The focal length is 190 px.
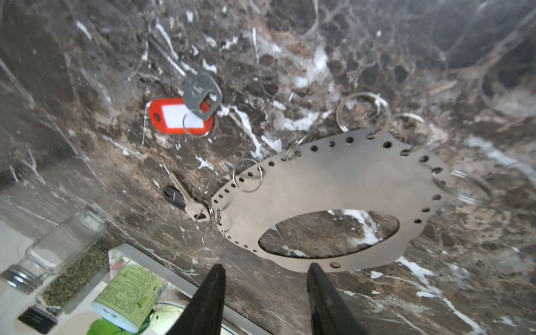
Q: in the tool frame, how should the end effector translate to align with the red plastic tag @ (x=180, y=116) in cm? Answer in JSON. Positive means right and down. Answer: {"right_cm": -5.6, "down_cm": -6.0}
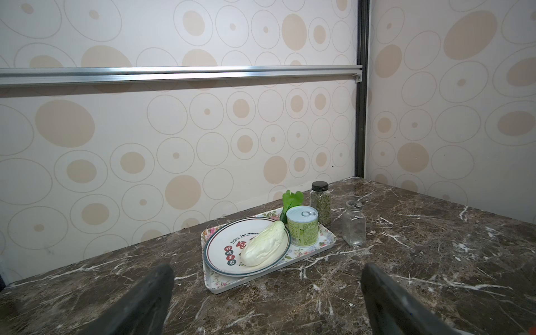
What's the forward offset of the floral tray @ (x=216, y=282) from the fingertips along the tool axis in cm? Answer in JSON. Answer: {"estimate_cm": 16.6}
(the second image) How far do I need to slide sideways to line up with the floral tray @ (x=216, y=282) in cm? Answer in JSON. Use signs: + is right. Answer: {"right_cm": -9.1}
